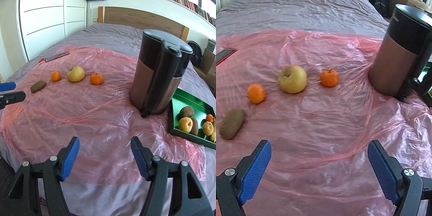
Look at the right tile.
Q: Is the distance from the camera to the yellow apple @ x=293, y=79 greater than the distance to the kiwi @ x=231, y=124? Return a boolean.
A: True
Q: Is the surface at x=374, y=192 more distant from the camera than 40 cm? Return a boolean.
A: False
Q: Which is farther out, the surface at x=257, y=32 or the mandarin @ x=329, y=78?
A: The surface at x=257, y=32 is the more distant one.
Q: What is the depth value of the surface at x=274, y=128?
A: Depth: 270 mm.
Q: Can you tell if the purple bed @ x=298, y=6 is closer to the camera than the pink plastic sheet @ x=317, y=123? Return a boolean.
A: False
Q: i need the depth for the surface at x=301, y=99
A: Somewhere near 325 mm.
